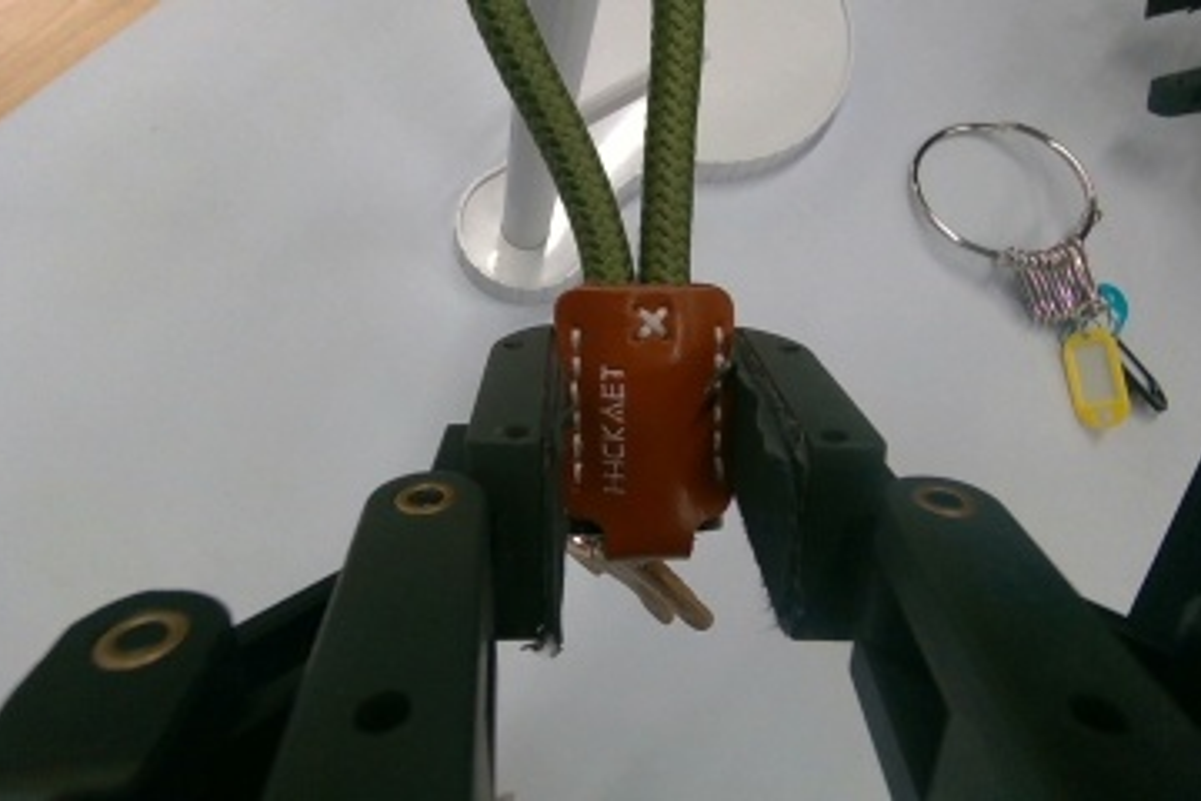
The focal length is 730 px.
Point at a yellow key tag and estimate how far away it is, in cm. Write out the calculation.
Location: (1089, 348)
Edge pixels: (1085, 328), (1105, 426)
Size in the image = √((1105 - 1085)² + (426 - 328)²) = 100 px
Physical size ≈ 4.7 cm
Distance from the camera = focal length · physical size / size in the image = 730 · 4.7 / 100 = 34.3 cm
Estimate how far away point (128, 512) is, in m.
0.263
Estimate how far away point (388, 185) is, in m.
0.311
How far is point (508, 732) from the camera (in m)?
0.268
